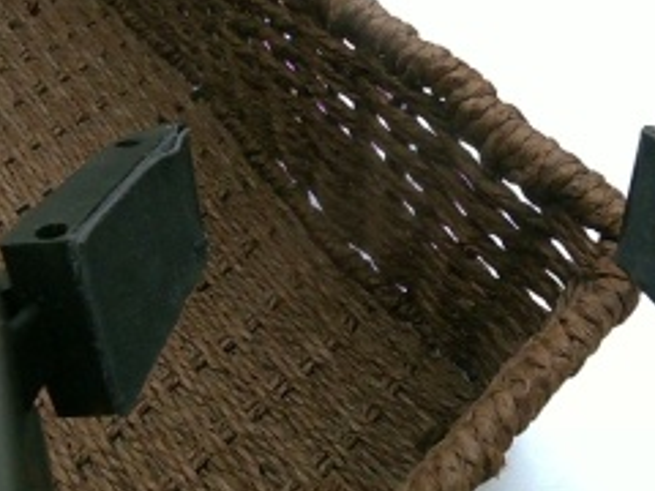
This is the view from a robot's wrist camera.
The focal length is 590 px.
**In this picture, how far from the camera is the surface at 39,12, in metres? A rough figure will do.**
Approx. 0.30 metres.

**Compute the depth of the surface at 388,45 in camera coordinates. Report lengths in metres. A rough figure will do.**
Approx. 0.13 metres.

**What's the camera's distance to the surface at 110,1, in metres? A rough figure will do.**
Approx. 0.30 metres.

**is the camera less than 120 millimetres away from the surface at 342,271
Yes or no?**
No.

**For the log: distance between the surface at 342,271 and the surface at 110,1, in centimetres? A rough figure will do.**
Approx. 19 centimetres.

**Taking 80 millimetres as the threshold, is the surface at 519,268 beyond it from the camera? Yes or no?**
Yes.

